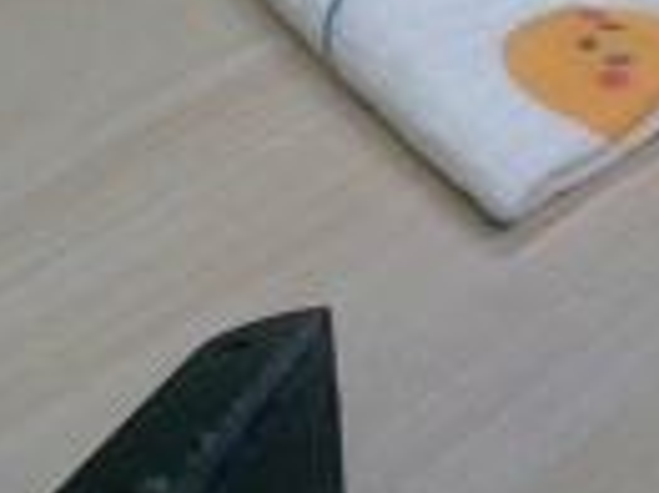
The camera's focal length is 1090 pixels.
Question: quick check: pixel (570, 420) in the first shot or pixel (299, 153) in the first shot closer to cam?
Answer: Pixel (570, 420) in the first shot.

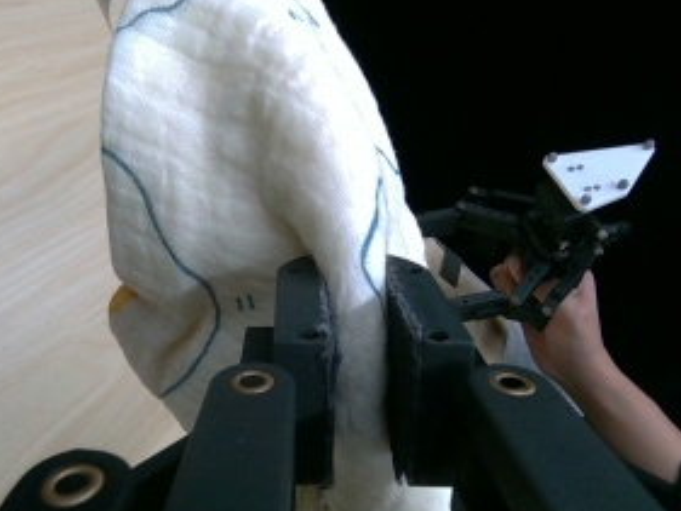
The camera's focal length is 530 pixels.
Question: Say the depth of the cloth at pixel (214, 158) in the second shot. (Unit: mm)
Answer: About 106 millimetres.

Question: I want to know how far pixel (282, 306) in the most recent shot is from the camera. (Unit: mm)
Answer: About 87 millimetres.

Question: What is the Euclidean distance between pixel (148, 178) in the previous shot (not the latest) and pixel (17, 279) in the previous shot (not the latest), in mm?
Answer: About 25 millimetres.

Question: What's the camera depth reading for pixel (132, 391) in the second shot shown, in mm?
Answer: About 265 millimetres.

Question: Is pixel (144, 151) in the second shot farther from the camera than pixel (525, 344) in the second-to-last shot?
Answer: No.

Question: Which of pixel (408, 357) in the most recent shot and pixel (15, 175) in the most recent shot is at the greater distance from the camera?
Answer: Pixel (15, 175) in the most recent shot.

